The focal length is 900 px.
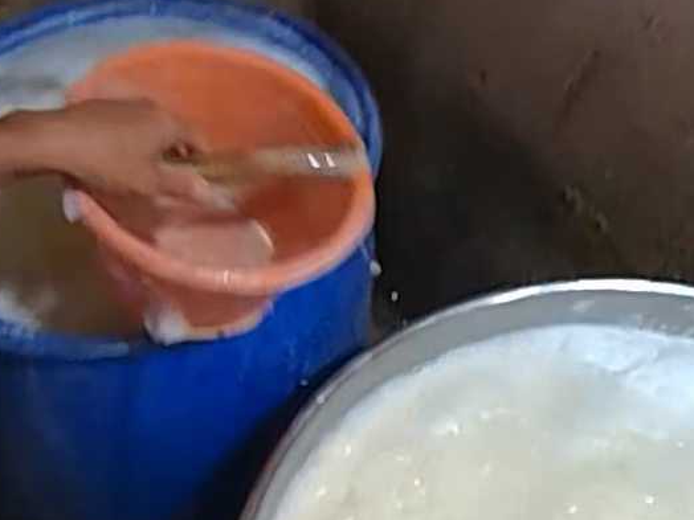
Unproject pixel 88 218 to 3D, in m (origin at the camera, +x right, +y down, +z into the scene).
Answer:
(-0.194, -0.031, 0.664)

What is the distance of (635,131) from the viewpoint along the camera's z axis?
1200 millimetres

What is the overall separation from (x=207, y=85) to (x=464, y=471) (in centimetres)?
46.6

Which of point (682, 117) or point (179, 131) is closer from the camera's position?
point (179, 131)

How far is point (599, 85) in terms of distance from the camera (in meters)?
1.224

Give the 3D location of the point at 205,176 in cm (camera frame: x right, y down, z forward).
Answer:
(-11.6, -6.8, 73.6)

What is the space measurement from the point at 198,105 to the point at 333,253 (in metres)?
0.210

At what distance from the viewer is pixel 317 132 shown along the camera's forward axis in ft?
2.639

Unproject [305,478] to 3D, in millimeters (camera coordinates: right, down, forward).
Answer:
(-43, 223, 911)

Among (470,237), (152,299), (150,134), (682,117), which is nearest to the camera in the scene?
(150,134)

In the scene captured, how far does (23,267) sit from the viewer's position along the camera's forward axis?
0.982m

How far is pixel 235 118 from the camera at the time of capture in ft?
2.653

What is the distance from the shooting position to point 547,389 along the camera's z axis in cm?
99.1

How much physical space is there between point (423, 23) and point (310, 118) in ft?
2.221

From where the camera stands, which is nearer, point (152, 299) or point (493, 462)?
point (152, 299)

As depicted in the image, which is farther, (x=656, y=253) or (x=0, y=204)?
(x=656, y=253)

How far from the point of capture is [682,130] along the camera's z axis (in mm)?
1133

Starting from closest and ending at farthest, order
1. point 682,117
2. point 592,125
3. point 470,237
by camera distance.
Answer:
point 682,117, point 592,125, point 470,237

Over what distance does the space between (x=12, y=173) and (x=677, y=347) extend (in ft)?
2.445

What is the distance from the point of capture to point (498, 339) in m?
1.037

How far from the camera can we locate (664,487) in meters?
0.923

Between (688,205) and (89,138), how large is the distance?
0.806 meters

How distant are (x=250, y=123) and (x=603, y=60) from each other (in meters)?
0.587
